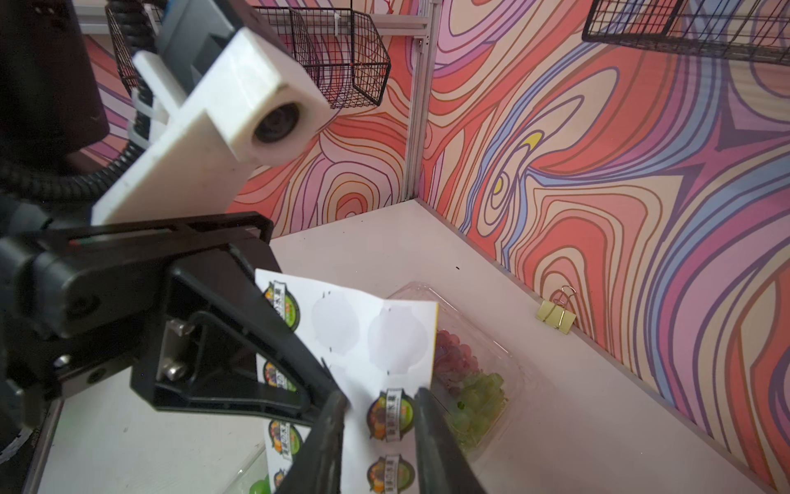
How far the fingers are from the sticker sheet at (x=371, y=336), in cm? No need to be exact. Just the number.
2

